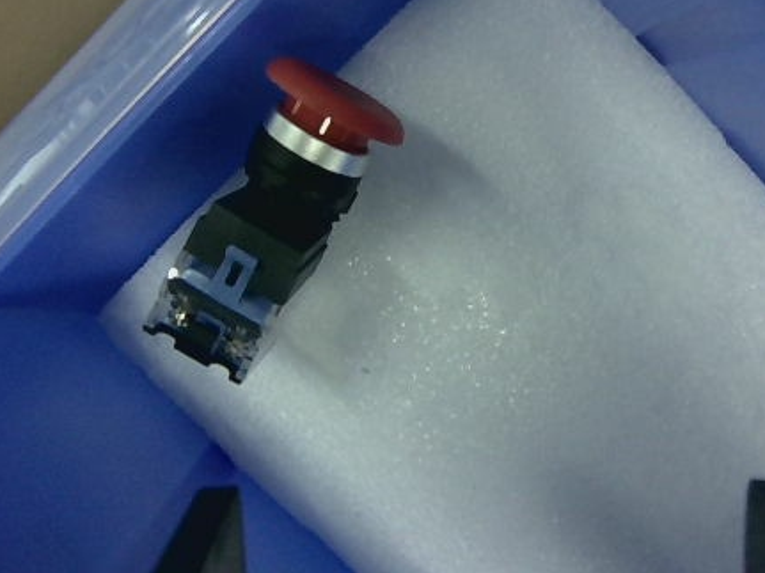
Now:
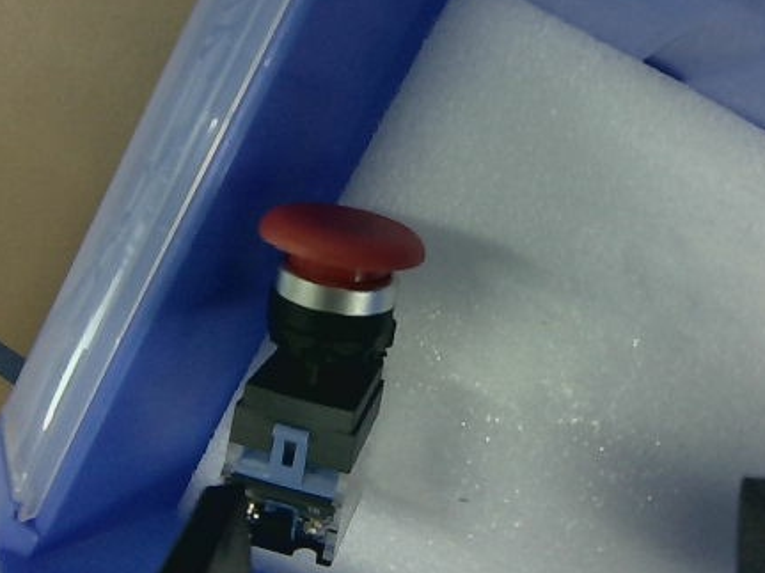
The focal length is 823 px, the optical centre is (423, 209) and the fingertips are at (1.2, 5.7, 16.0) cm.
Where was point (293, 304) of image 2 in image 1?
[277, 143]
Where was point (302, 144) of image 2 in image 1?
[322, 10]
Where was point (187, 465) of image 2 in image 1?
[121, 274]
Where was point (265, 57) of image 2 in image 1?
out of view
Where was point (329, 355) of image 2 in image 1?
[296, 198]
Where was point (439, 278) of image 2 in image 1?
[403, 169]
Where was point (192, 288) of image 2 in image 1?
[188, 103]
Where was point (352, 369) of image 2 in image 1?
[311, 218]
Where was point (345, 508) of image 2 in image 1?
[265, 341]
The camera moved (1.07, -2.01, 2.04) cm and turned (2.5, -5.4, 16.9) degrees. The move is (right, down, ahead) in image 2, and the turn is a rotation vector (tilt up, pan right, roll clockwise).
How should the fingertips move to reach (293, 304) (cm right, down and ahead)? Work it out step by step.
In image 1: (277, 143)
Lens distortion: small
Corrected for the turn = (277, 143) rotated by (-2.5, 5.4, -16.9) degrees = (348, 213)
Parallax in y = 213 - 304 = -91 px
Pixels from centre = 213 - 209 = 4 px
Depth = (focal length * move down - pixels from centre * move ahead) / parallax = (823 * (-2.01) - 4 * 2.04) / (-91) = (-1654.23 - 8.16) / (-91) = -1662.39 / (-91) = 18.3 cm
Right of the camera = (x - centre x) * depth / focal length = (293 - 423) * 18.3 / 823 = -2.9 cm
Down from the camera = (y - centre y) * depth / focal length = (304 - 209) * 18.3 / 823 = 2.1 cm
From the fingertips = (right, down, depth) - fingertips = (-2.9, 2.1, 18.3) - (1.2, 5.7, 16.0) = (-4.1, -3.6, 2.3) cm
Between the fingers? no
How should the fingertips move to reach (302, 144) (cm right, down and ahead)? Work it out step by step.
In image 1: (322, 10)
Lens distortion: small
Corrected for the turn = (322, 10) rotated by (-2.5, 5.4, -16.9) degrees = (352, 75)
Parallax in y = 75 - 144 = -69 px
Pixels from centre = 75 - 209 = -134 px
Depth = (focal length * move down - pixels from centre * move ahead) / parallax = (823 * (-2.01) - (-134) * 2.04) / (-69) = (-1654.23 - (-273.36)) / (-69) = -1380.87 / (-69) = 20.0 cm
Right of the camera = (x - centre x) * depth / focal length = (302 - 423) * 20.0 / 823 = -2.9 cm
Down from the camera = (y - centre y) * depth / focal length = (144 - 209) * 20.0 / 823 = -1.6 cm
From the fingertips = (right, down, depth) - fingertips = (-2.9, -1.6, 20.0) - (1.2, 5.7, 16.0) = (-4.1, -7.3, 4.0) cm
Between the fingers? no
